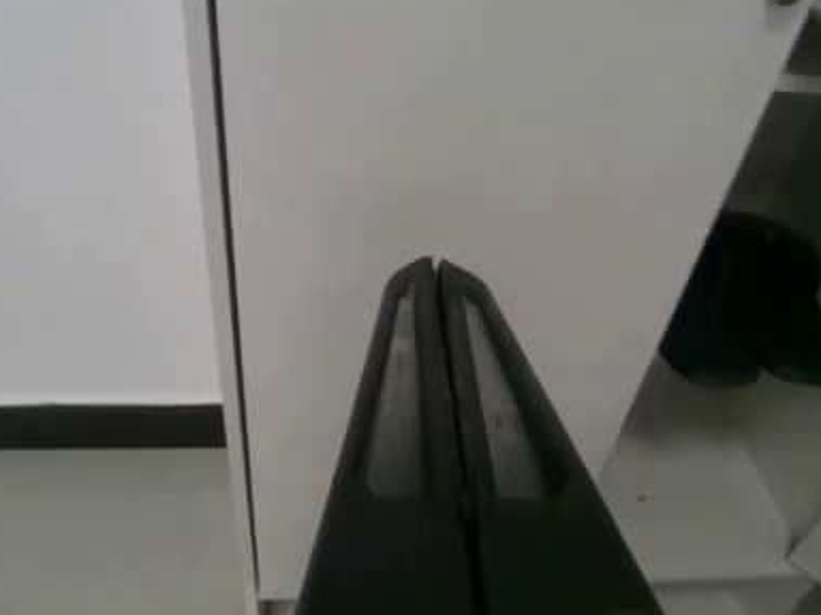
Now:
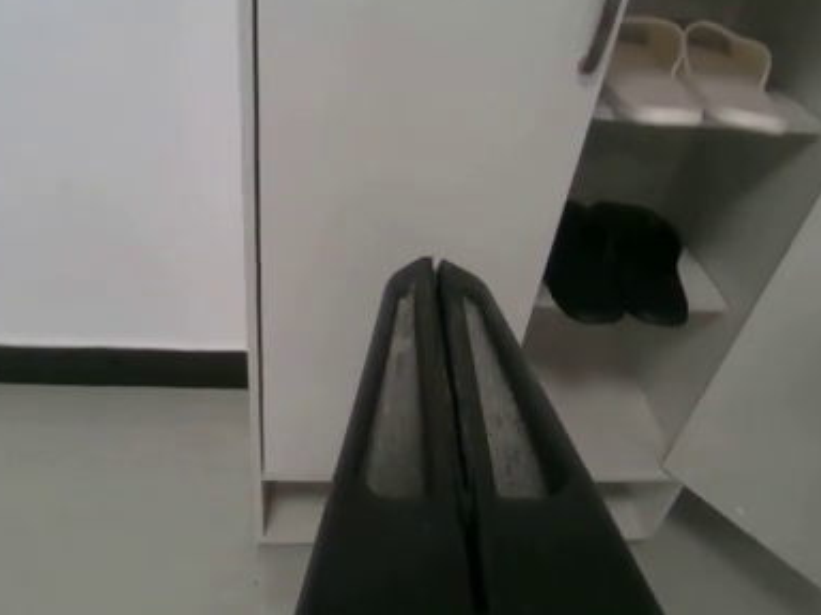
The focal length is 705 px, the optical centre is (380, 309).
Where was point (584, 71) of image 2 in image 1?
[779, 2]
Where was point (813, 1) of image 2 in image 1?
out of view
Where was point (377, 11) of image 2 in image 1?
out of view
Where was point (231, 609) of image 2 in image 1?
out of view
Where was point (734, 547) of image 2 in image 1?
out of view
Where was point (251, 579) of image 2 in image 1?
out of view
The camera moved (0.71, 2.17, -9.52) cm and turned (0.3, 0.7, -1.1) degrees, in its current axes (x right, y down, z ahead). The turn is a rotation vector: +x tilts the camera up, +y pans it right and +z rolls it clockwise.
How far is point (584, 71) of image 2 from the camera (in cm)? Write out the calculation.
Match in image 1: (779, 2)
Lens distortion: small
Without the rotation = (779, 2) rotated by (-0.3, -0.7, 1.1) degrees = (773, 16)
Parallax in x = 773 − 584 = 189 px
Pixels from centre = 773 − 380 = 393 px
Depth = (focal length × move right − pixels from centre × move ahead) ÷ parallax = (705 × 0.71 − 393 × (-9.52)) ÷ 189 = (500.55 − (-3741.36)) ÷ 189 = 4241.91 ÷ 189 = 22.4 cm
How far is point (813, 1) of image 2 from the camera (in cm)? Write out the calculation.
Match in image 1: out of view, so can't triangulate
Estimated depth ≈ 29.0 cm
